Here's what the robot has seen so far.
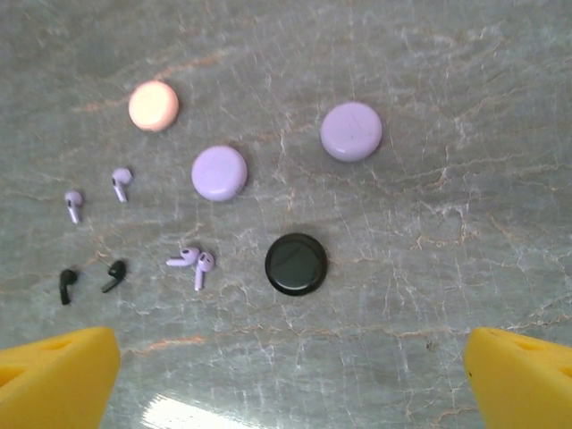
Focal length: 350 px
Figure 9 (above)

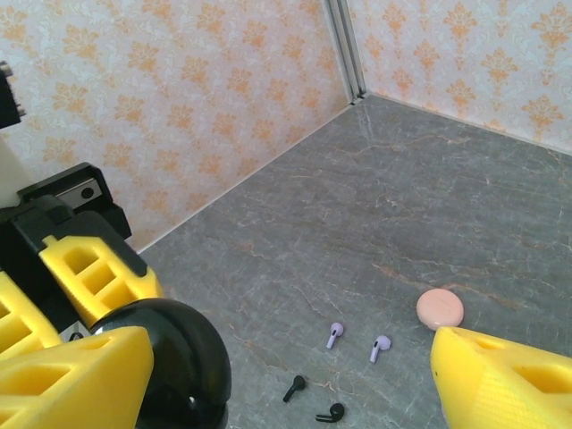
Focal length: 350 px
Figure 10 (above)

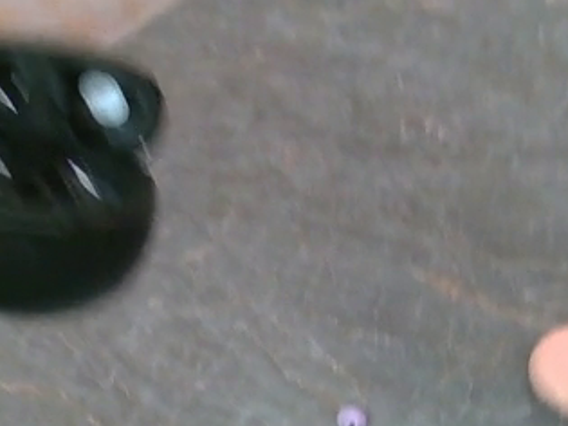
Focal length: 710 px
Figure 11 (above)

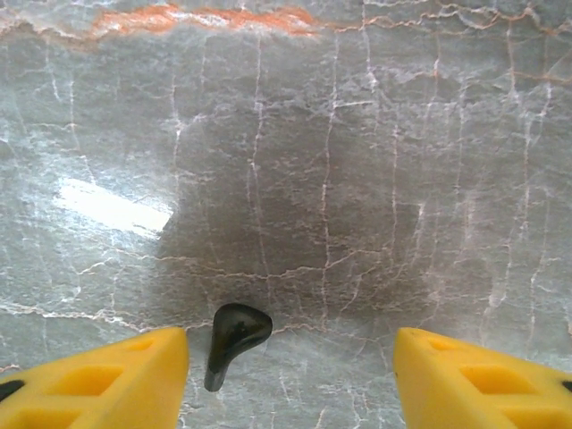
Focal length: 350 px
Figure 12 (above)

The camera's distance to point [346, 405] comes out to 4.4 inches.
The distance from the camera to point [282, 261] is 3.9 inches.
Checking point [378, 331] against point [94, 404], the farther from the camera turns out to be point [378, 331].
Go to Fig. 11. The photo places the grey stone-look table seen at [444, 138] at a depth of 20.1 inches.
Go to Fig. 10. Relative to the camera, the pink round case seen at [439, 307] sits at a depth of 15.3 inches.
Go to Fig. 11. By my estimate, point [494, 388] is 15.5 inches from the camera.
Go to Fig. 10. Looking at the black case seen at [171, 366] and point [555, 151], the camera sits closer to the black case seen at [171, 366].
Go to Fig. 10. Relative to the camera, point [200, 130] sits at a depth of 28.9 inches.
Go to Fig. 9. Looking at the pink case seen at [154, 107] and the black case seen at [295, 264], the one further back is the pink case.
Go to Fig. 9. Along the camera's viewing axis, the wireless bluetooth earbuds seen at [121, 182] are 13.1 inches out.
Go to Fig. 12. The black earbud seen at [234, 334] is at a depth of 3.9 inches.
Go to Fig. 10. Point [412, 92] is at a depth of 28.6 inches.
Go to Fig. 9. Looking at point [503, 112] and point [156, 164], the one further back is point [156, 164].
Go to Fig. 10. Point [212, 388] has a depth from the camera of 4.0 inches.
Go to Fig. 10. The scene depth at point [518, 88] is 20.8 inches.
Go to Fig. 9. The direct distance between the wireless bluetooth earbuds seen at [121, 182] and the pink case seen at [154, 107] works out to 3.1 inches.
